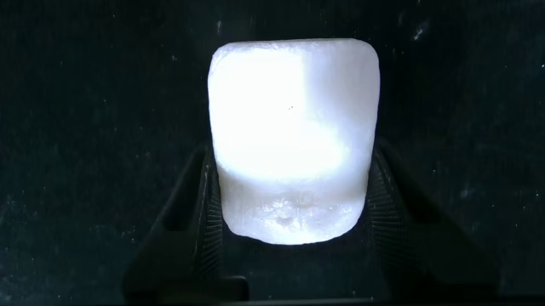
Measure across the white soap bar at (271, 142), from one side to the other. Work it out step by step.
Physical span ≈ 6.1 cm
Opposite edges: (213, 145), (373, 139)
Span in the image = √((373 - 213)² + (145 - 139)²) = 160 px
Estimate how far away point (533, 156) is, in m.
0.131
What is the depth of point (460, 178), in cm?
13.4
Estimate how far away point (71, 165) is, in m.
0.123
